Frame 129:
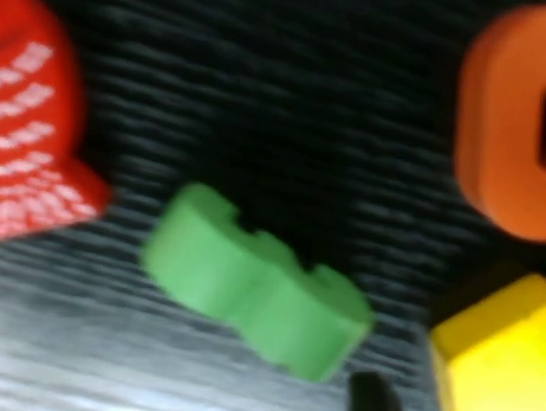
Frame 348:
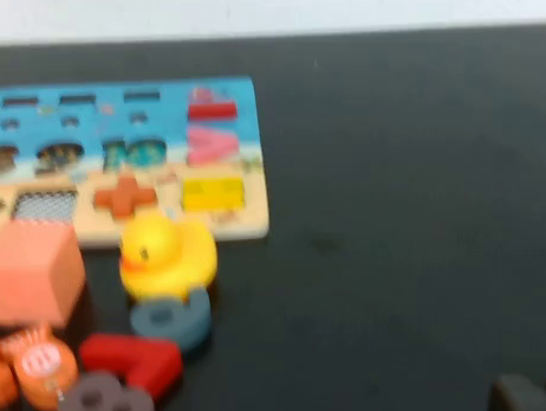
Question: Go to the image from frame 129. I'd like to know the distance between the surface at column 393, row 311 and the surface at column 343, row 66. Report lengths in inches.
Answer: 2.2

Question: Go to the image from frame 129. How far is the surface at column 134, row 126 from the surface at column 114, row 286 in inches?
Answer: 1.4

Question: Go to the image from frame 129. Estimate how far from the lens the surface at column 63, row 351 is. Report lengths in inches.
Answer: 6.1

